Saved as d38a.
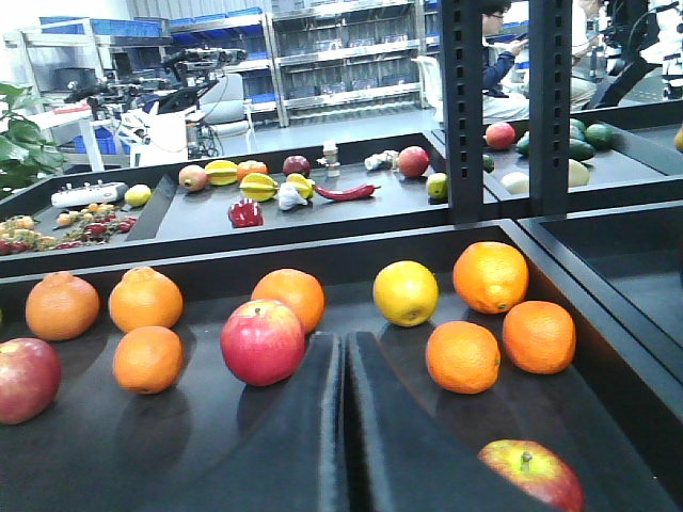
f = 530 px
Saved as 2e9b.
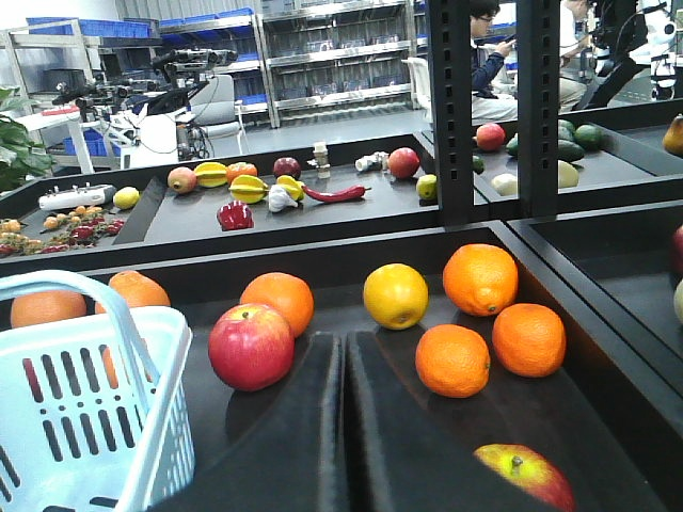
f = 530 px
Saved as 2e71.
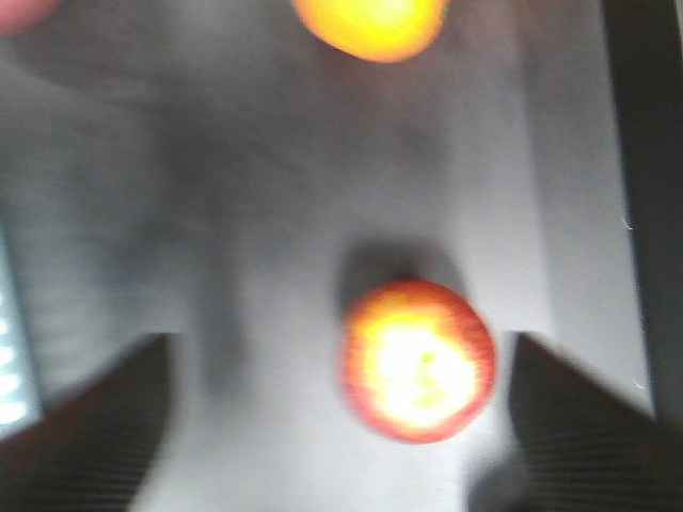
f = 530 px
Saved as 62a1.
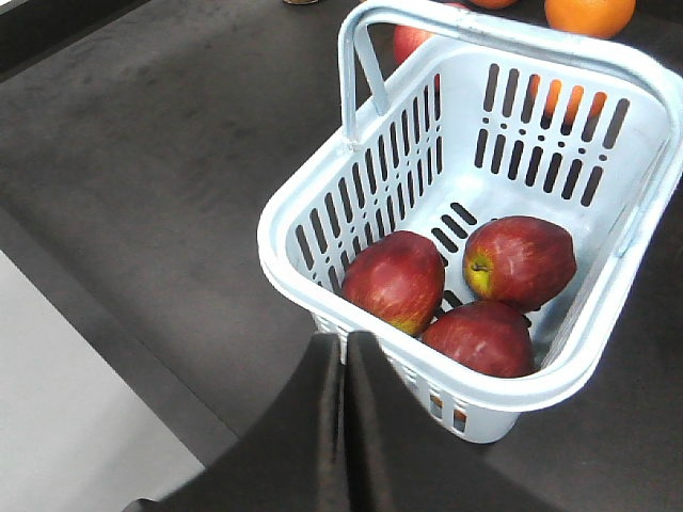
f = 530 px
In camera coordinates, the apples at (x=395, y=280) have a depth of 37.2 cm.
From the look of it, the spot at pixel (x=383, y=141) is 38.7 cm from the camera.
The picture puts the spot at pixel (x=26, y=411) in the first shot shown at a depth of 60.1 cm.
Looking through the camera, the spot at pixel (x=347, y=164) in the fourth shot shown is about 35.9 cm away.
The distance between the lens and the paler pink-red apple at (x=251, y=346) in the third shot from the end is 57.9 cm.
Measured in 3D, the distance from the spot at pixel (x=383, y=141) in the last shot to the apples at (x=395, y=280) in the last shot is 10.2 cm.
